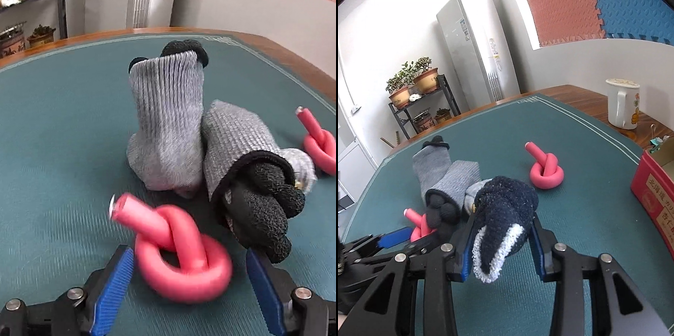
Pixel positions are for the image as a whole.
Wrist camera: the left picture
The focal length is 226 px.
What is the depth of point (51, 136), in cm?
19.2
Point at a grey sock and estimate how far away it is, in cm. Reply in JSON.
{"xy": [166, 122], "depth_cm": 12.8}
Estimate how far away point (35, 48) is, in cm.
38.5
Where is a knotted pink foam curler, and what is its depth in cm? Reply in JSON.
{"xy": [186, 284], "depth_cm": 10.4}
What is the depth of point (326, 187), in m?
0.20
